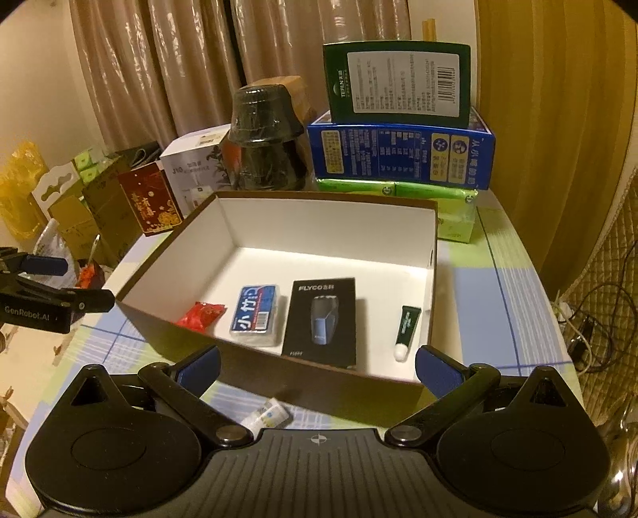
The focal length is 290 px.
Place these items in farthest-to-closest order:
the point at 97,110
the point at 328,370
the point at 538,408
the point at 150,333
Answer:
the point at 97,110 → the point at 150,333 → the point at 328,370 → the point at 538,408

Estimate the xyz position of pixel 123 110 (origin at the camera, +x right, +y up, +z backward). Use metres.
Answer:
(-1.114, 0.943, -1.249)

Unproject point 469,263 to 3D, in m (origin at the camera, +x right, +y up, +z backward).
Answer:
(0.234, 0.016, -0.416)

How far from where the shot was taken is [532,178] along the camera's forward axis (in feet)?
1.81

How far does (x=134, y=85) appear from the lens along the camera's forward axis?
1121 millimetres

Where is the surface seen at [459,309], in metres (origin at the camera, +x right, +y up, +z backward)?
(0.189, -0.046, -0.363)

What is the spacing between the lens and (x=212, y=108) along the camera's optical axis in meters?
1.25

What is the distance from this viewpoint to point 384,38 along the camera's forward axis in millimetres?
972

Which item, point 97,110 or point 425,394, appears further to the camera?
point 97,110

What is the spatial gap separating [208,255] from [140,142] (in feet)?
4.86

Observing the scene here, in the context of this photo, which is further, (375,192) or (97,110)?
(97,110)

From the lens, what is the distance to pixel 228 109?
127.1 cm

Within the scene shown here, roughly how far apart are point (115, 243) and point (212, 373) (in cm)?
123.0

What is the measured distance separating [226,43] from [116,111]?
0.81 meters

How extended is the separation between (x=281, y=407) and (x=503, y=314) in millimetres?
304

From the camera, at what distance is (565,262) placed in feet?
2.26

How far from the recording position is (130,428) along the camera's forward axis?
50 mm

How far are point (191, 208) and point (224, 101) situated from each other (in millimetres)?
1022

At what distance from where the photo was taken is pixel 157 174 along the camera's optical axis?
0.49 meters

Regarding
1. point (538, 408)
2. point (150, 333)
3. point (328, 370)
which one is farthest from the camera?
point (150, 333)

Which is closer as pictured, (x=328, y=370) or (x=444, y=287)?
(x=328, y=370)

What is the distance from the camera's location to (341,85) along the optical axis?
354mm

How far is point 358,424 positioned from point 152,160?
4.932 feet
